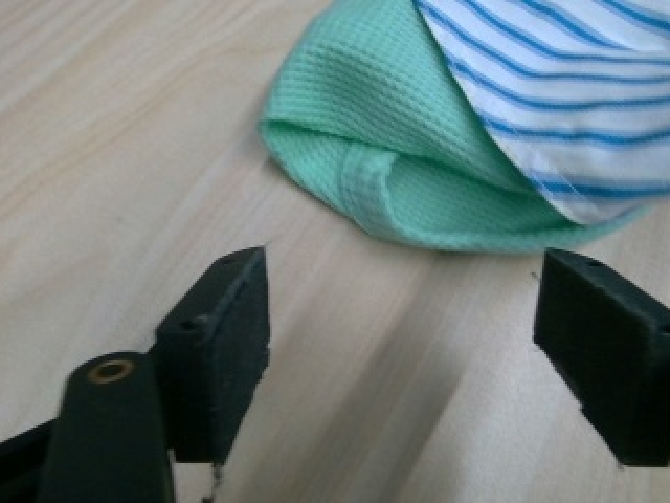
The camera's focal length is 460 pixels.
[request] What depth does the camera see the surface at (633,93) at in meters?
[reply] 0.12 m
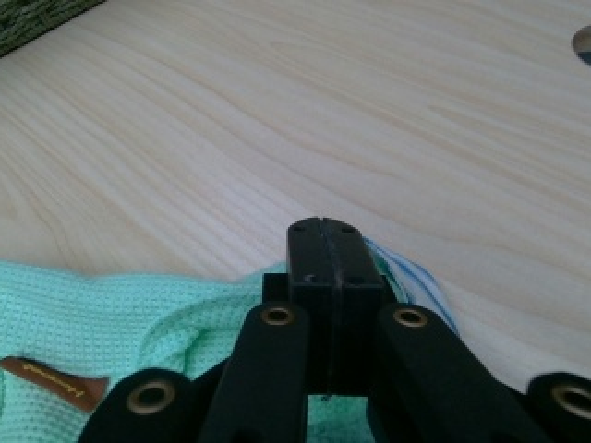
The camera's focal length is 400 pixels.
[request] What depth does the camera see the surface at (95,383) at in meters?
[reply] 0.12 m
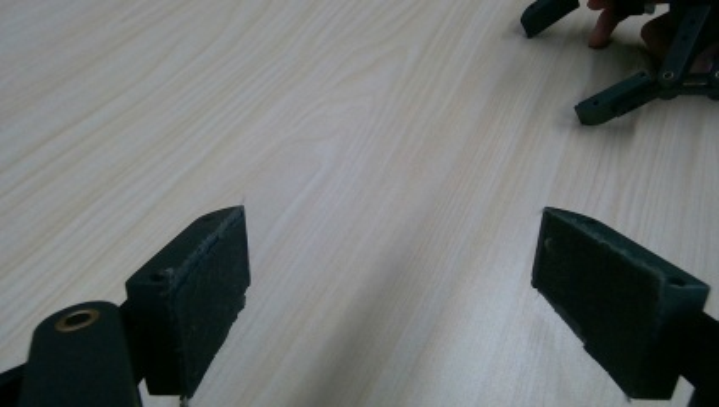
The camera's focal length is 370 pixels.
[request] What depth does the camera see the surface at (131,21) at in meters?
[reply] 0.27 m
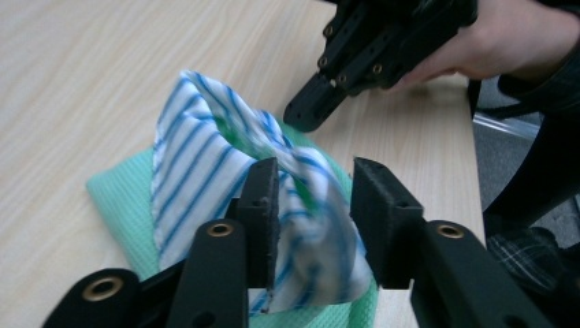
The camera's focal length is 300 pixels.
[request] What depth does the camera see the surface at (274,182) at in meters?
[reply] 0.09 m
